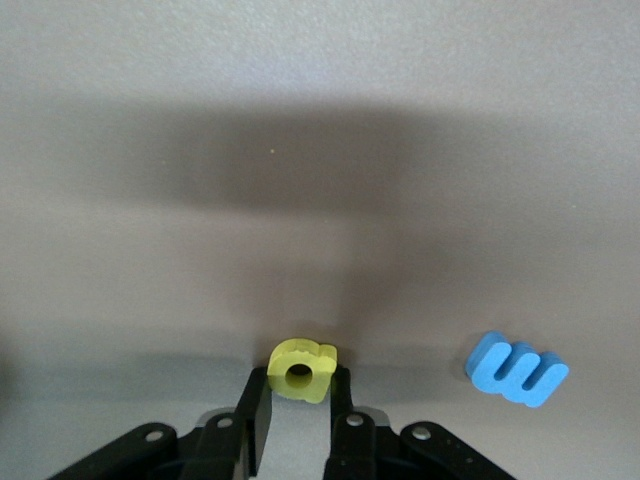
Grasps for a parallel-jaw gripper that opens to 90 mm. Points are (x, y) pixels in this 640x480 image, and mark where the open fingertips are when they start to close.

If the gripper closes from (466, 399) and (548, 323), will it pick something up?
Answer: Yes

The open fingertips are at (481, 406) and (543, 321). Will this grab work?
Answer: Yes

